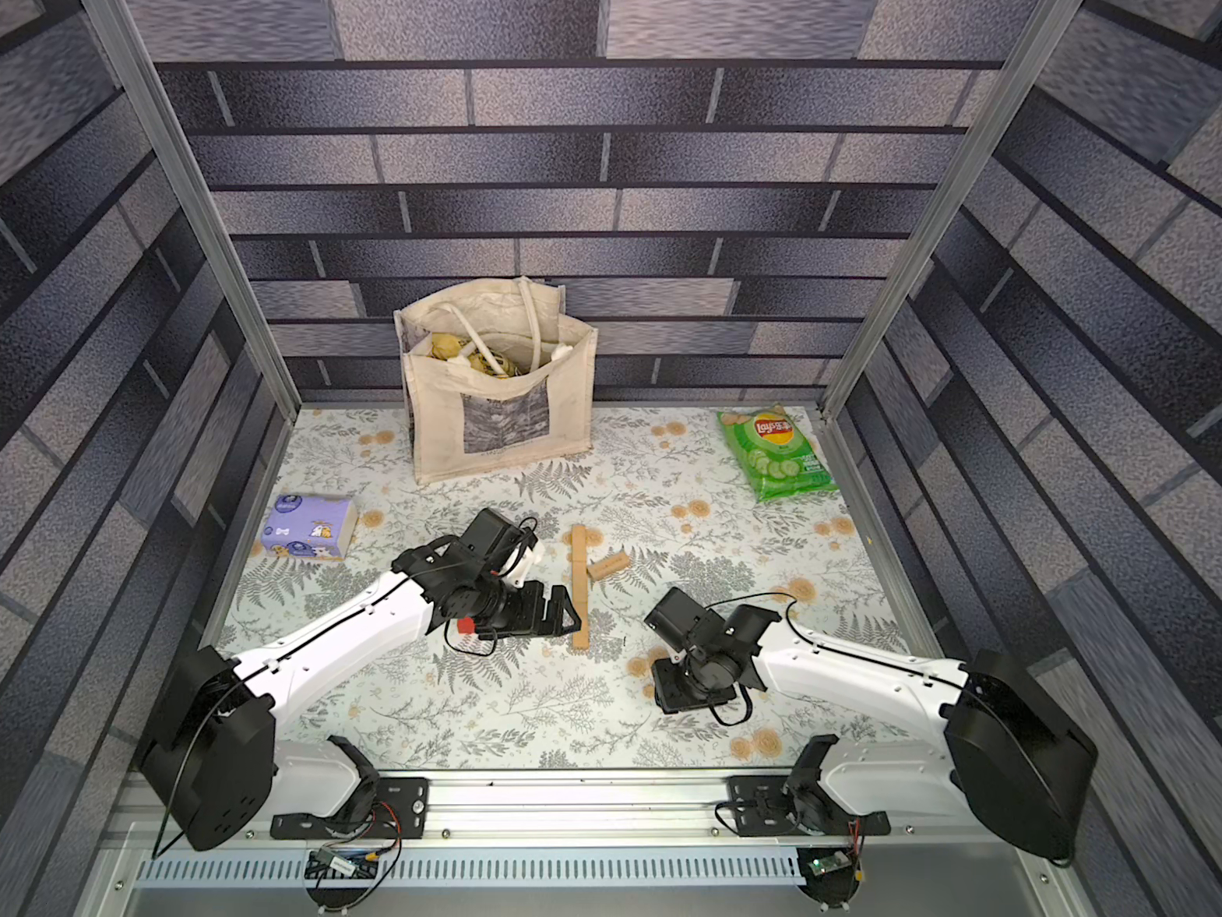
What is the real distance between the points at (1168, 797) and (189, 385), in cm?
136.5
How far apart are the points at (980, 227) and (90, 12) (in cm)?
126.0
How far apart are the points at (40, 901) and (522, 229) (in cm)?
109.6
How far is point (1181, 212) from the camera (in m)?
0.582
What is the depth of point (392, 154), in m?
0.874
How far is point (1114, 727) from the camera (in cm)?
65.9
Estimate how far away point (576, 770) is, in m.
0.794
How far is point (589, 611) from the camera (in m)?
0.936
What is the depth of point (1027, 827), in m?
0.429
